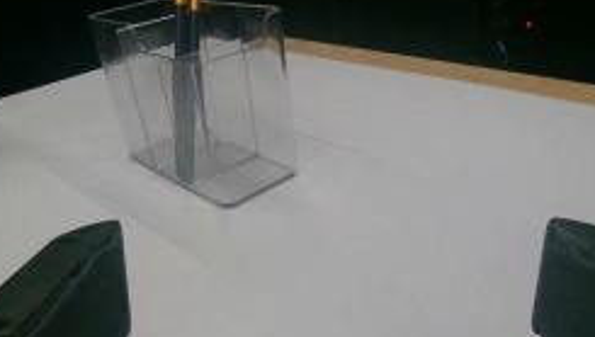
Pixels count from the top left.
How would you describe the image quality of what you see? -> Dim, slightly blurry and grainy
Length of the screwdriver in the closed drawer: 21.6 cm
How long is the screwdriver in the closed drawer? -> The screwdriver in the closed drawer is 21.6 cm long.
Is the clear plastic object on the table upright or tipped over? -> It is standing upright on the table.
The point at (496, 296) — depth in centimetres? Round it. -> 22 cm.
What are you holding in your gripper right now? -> Nothing, the gripper is empty
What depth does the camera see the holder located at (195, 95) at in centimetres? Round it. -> 28 cm.
